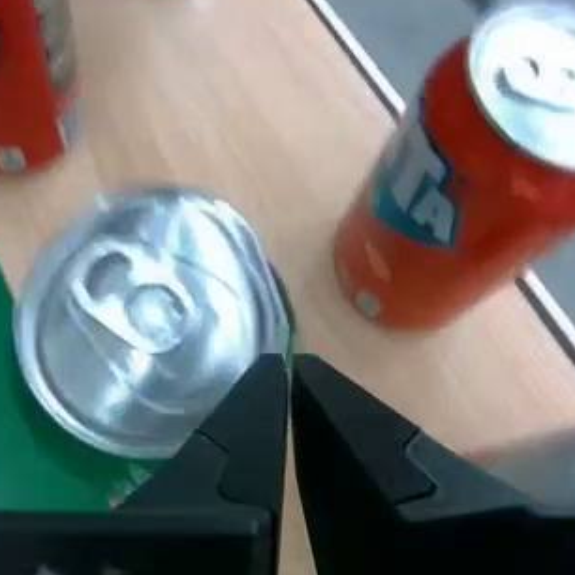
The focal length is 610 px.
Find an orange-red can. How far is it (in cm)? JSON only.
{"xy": [508, 156], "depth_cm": 15.2}
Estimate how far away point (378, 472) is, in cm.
6.5
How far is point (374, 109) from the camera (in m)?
0.301
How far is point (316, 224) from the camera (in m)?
0.273
